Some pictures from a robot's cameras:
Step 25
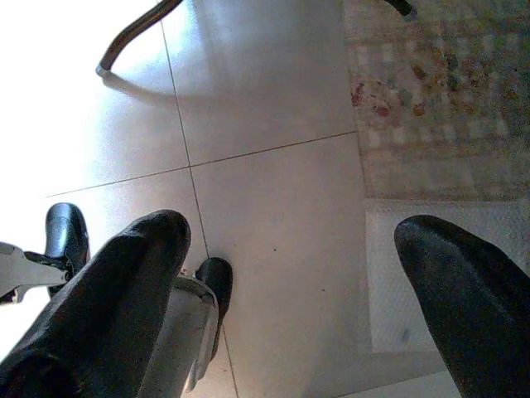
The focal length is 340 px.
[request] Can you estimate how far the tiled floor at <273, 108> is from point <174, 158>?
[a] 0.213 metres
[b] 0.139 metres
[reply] a
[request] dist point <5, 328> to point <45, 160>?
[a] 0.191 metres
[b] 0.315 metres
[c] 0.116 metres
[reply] b
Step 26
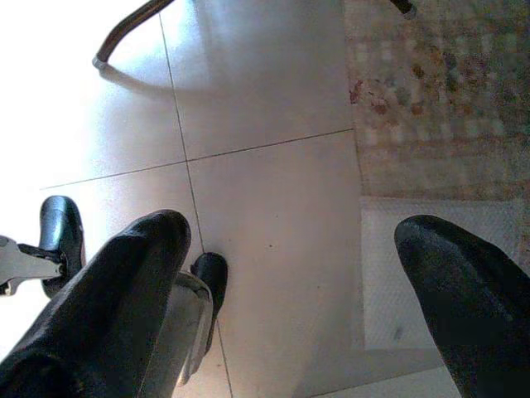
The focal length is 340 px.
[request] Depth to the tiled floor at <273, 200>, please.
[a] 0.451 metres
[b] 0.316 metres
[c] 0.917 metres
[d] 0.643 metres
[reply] d
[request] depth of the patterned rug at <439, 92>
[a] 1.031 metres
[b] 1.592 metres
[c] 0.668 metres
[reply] c
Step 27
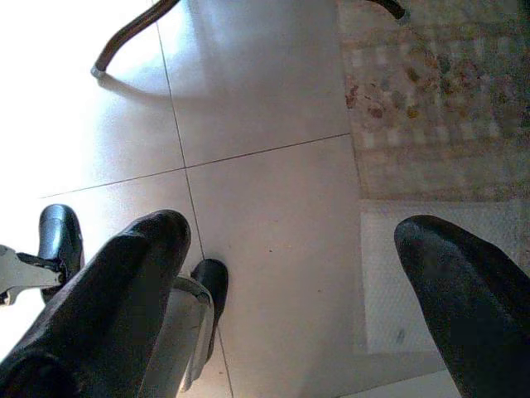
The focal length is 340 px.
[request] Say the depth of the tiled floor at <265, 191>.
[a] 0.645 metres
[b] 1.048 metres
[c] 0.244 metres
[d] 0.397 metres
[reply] a
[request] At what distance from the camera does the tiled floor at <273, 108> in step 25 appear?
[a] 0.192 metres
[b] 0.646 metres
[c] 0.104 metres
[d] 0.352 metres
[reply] b
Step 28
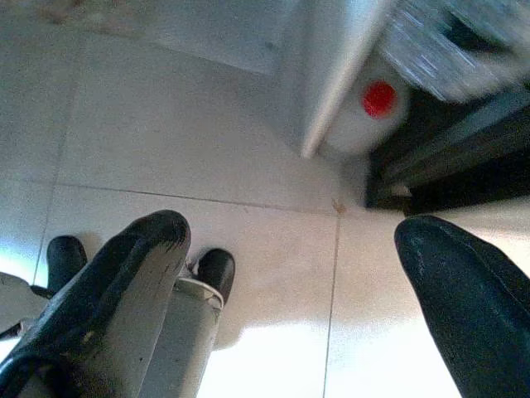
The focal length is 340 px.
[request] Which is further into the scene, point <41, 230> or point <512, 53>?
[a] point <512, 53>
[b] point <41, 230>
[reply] b
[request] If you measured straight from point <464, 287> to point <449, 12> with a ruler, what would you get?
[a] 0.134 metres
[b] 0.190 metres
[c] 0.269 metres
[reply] b
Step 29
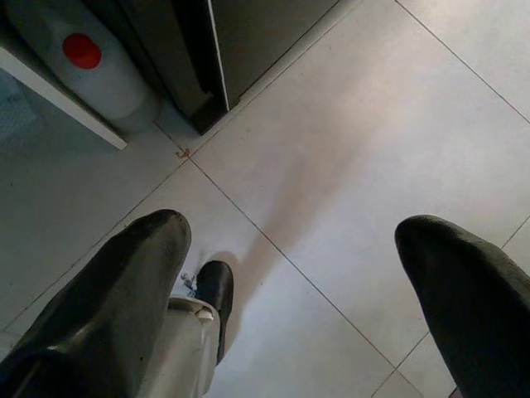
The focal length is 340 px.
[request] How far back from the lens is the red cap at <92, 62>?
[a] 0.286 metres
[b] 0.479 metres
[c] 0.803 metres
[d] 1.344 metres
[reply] b
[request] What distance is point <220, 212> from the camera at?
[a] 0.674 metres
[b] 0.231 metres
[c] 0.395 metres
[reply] a
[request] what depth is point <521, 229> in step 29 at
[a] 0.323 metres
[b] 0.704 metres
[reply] b
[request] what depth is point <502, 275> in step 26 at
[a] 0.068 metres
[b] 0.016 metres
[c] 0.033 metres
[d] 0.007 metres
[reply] a
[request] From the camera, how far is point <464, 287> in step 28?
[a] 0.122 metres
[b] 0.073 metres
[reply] b
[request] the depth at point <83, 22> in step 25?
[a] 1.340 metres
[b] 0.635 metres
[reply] b
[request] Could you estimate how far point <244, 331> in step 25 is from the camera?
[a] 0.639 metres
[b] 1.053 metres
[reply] a
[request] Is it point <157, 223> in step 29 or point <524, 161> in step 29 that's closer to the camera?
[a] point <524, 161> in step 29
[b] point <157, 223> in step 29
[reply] b
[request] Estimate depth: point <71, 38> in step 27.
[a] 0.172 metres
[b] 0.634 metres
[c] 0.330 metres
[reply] b
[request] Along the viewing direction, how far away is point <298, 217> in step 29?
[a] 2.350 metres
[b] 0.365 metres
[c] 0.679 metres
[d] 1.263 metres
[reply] c
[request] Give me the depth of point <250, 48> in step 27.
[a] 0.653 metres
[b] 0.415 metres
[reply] a
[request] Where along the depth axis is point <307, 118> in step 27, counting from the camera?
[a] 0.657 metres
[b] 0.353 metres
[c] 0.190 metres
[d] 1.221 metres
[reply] a
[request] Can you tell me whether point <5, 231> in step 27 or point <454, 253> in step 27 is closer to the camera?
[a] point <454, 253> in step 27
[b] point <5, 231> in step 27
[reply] a
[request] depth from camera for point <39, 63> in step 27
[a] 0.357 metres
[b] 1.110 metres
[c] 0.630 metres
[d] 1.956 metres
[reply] c
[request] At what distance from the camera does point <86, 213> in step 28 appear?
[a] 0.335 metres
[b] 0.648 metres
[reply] b
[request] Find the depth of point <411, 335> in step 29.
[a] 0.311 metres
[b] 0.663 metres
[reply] b
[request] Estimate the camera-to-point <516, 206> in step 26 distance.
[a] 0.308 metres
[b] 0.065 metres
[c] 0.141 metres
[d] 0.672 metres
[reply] d
